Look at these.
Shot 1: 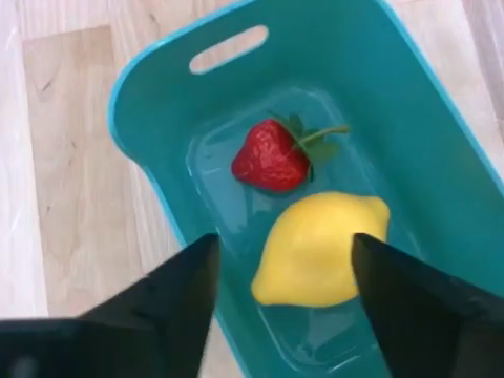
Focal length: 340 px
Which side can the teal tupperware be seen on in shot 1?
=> right
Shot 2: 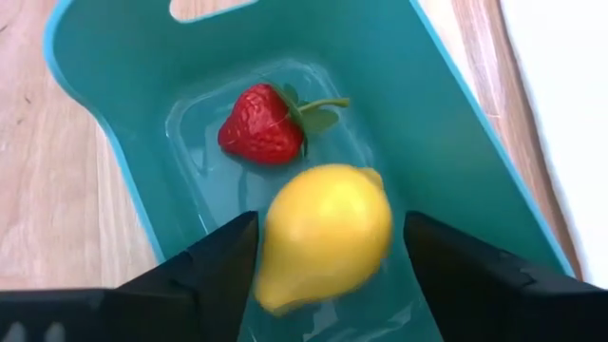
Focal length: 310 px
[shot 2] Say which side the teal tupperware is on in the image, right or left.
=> left
